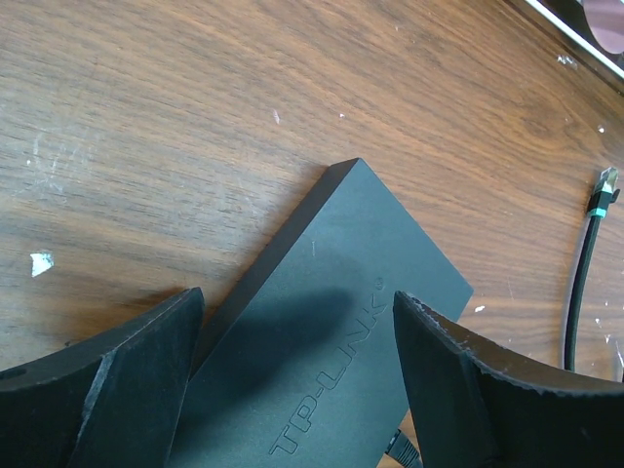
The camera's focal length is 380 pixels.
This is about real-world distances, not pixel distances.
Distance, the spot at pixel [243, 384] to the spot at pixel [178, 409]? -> about 2.6 centimeters
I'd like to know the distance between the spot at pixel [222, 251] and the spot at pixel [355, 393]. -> about 8.5 centimeters
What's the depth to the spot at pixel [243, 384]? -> about 14.1 centimeters
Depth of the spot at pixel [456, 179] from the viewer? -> about 23.0 centimeters
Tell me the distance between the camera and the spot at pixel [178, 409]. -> about 12.1 centimeters
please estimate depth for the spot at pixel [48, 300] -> about 13.2 centimeters
